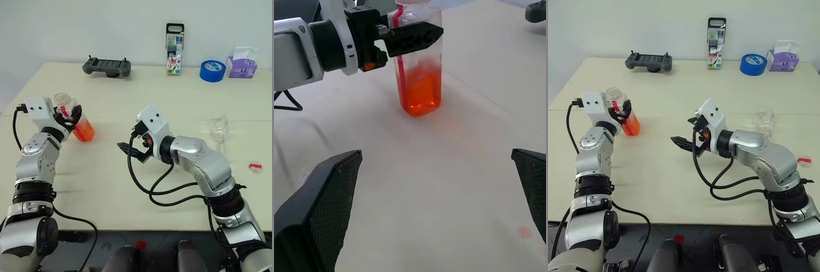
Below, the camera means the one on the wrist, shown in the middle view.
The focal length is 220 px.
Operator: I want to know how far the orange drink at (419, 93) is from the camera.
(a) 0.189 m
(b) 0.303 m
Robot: b
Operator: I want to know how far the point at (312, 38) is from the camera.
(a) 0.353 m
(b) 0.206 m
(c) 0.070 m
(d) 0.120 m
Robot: b
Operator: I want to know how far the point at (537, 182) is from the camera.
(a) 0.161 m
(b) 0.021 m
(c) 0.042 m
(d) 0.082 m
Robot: d
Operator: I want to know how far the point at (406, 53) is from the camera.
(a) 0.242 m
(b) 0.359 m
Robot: a
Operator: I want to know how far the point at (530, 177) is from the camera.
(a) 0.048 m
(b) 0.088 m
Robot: b
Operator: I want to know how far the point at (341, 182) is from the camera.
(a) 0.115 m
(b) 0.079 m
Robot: b
